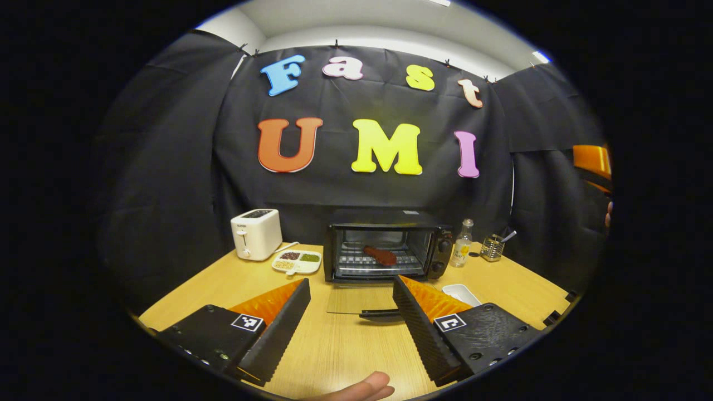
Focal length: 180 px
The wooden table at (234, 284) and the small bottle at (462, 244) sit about 694 mm from each other.
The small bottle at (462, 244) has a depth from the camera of 485 mm.
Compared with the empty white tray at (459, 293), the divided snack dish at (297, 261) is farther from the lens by 180 mm.
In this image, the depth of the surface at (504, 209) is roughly 801 mm.
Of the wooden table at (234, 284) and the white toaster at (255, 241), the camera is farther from the white toaster.
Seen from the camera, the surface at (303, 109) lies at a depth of 714 mm.
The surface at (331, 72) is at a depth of 696 mm.
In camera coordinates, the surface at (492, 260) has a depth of 489 mm.
